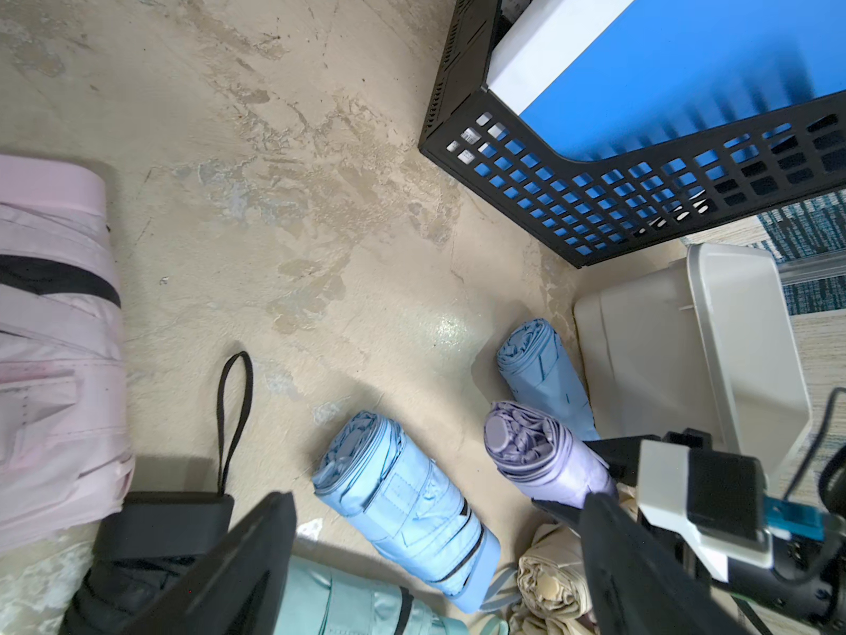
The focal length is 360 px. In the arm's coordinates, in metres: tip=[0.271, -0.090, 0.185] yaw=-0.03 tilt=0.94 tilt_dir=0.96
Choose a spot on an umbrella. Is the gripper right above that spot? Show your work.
Umbrella: at (543, 455)
Spot straight below the gripper: (280, 455)
Offset right in the image: about 0.125 m
Offset up in the image: about 0.001 m
Image right, in the arm's axes = (cos(yaw), sin(yaw)) = (cos(-0.03), sin(-0.03)) = (1.000, -0.030)
Image up, in the arm's axes = (-sin(yaw), cos(yaw)) = (0.030, 1.000)
Move = offset right * image right + offset up * image up = 0.125 * (1.000, -0.030) + 0.001 * (0.030, 1.000) = (0.125, -0.003) m
Goal = tip + move = (0.271, -0.090) + (0.125, -0.003) = (0.396, -0.093) m
Distance to move = sqrt(0.125^2 + (-0.003)^2) = 0.125 m
Lined up (within 0.02 m)? 0.125 >= 0.02, so no
